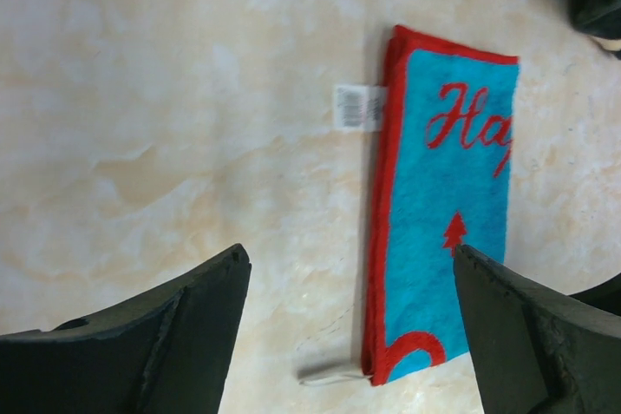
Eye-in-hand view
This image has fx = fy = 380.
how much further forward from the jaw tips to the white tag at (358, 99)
0.14 m
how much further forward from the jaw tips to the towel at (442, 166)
0.12 m
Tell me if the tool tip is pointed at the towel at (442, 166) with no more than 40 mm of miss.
no
